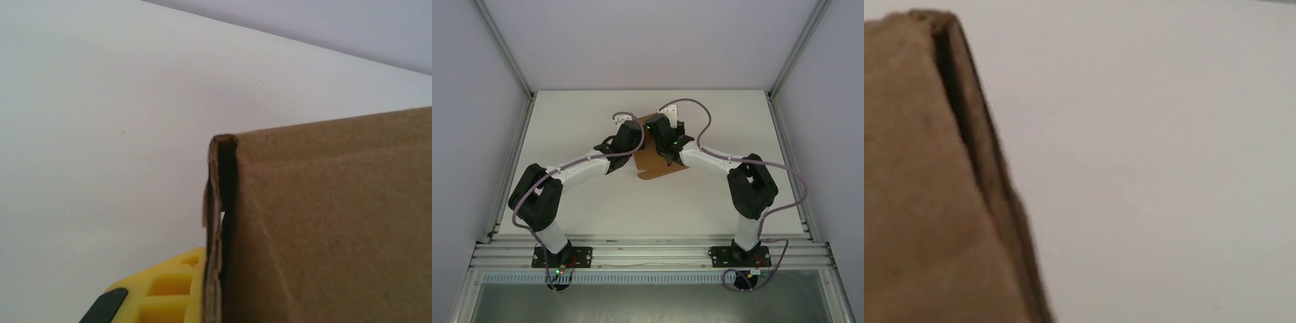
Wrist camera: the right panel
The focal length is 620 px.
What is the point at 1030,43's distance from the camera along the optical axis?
398 mm

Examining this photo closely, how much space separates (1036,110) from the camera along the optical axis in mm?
363

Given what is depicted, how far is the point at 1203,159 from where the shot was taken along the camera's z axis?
377 mm

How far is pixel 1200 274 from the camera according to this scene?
324mm

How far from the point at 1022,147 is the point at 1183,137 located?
10.3 centimetres

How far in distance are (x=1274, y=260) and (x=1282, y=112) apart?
123 millimetres

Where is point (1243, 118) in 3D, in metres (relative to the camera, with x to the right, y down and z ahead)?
(0.104, -0.028, 0.411)

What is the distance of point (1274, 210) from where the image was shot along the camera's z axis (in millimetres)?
368

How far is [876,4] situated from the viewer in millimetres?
381

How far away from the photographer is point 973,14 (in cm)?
39.9

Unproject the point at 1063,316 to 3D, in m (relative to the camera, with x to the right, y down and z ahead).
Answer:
(-0.008, 0.072, 0.286)

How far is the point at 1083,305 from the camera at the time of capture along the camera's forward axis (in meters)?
0.293

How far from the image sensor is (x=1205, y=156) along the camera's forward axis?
379 mm

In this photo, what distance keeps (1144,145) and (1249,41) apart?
15.3 cm

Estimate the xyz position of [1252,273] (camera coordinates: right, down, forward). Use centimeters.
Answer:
(9.0, 5.9, 33.4)
